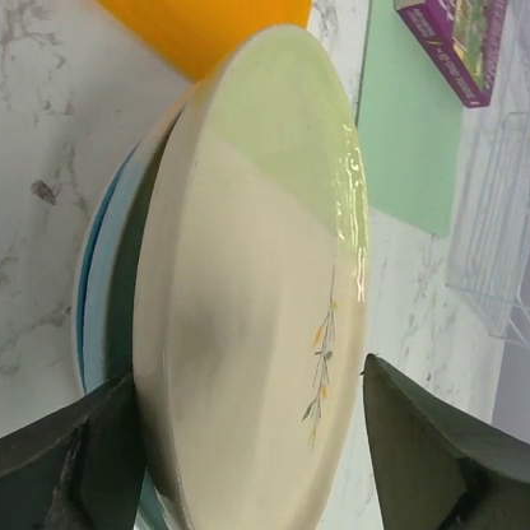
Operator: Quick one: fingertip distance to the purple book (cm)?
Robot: 39.8 cm
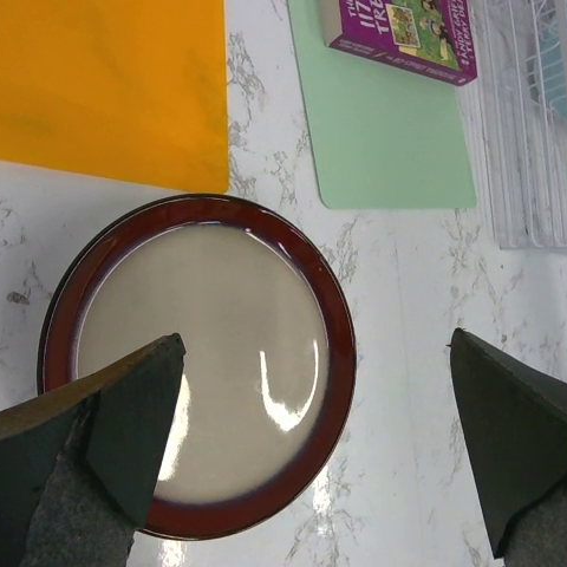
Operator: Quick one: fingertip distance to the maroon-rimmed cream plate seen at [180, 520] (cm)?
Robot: 17.2 cm
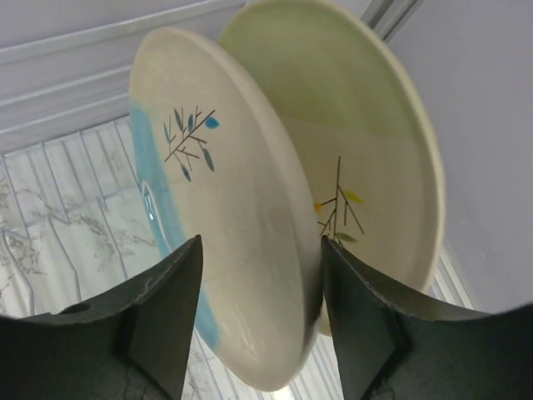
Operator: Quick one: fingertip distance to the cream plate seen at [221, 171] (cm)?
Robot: 4.0 cm
